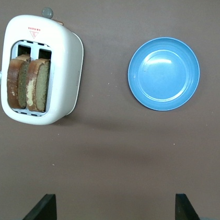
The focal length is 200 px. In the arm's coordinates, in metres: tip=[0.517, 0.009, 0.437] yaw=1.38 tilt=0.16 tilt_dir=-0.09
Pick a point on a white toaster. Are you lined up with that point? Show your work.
White toaster: at (64, 62)
Going straight down, the gripper lands at: (123, 105)
Error right in the picture ≈ -0.114 m
Error up in the picture ≈ 0.120 m
Picture right, in the arm's axes = (cos(yaw), sin(yaw)) = (cos(1.38), sin(1.38)) = (0.190, 0.982)
Picture up, in the arm's axes = (-sin(yaw), cos(yaw)) = (-0.982, 0.190)
Move = error right × picture right + error up × picture up = -0.114 × (0.190, 0.982) + 0.120 × (-0.982, 0.190) = (-0.140, -0.089) m
Target = tip + move = (0.517, 0.009) + (-0.140, -0.089) = (0.377, -0.080) m
Distance to move = √((-0.140)² + (-0.089)²) = 0.166 m
Lined up (within 0.02 m)? 0.166 ≥ 0.02, so no
